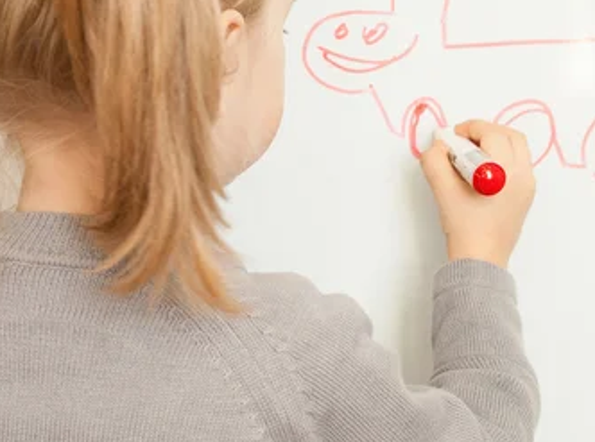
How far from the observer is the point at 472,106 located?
646mm

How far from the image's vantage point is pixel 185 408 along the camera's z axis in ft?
1.68

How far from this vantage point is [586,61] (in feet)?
2.08

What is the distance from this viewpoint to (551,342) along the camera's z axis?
2.19 feet

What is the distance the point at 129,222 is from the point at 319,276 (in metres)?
0.21

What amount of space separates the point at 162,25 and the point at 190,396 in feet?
0.54

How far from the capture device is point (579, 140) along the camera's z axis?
642 mm

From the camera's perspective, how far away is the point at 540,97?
0.64 m

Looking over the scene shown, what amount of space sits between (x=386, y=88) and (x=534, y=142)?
0.09 m

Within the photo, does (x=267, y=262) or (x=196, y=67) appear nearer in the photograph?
(x=196, y=67)

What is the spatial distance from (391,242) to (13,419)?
0.81ft

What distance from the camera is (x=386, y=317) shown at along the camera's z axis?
0.68 metres

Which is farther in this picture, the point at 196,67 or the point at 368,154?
the point at 368,154

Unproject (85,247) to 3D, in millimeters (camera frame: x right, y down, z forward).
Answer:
(-95, 12, 526)

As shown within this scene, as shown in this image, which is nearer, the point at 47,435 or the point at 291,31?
the point at 47,435

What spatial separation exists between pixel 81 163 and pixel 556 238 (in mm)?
278

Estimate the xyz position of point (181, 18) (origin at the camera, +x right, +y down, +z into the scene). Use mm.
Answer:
(-47, -82, 465)

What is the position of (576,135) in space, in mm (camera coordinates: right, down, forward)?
(158, -49, 642)

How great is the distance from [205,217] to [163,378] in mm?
76

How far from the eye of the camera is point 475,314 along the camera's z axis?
60cm

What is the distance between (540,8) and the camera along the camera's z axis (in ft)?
2.07
